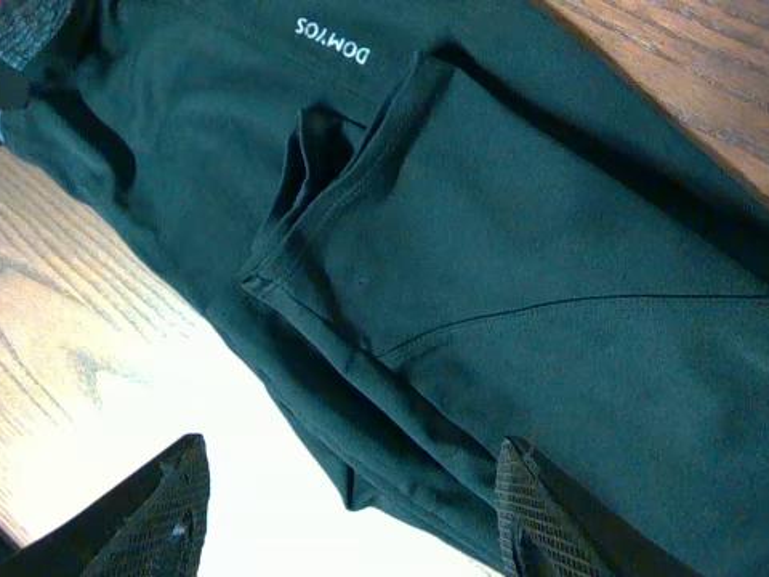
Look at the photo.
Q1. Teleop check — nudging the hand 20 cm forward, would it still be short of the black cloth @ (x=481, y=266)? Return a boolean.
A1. false

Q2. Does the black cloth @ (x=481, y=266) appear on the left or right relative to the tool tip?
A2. right

